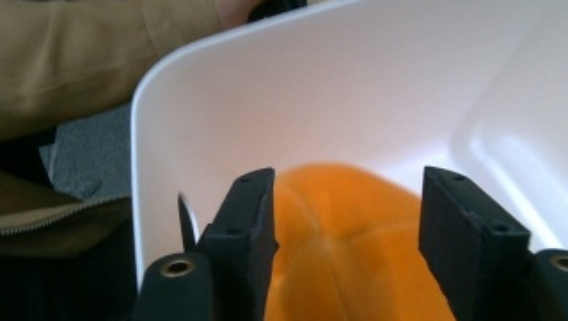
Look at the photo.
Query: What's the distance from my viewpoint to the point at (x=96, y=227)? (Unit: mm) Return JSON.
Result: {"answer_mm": 334}
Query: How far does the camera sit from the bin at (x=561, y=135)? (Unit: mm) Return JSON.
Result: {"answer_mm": 251}
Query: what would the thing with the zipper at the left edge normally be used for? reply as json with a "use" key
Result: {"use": "most likely being worn as clothing, with the zipper to open and close it"}
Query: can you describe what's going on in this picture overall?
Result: a gripper with two black fingers is reaching over a white tub with something soft-looking and orange inside. someone in a tan-brown sleeve is next to the tub, with their hand near its rim. there's a bit of grey, carpet-like surface off to the left.
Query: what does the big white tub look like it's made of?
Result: it looks like smooth, glossy plastic.
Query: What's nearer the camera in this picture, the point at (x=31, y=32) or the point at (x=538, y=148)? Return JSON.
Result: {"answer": "point at (x=538, y=148)"}
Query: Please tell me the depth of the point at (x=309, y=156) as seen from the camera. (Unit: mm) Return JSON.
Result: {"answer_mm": 264}
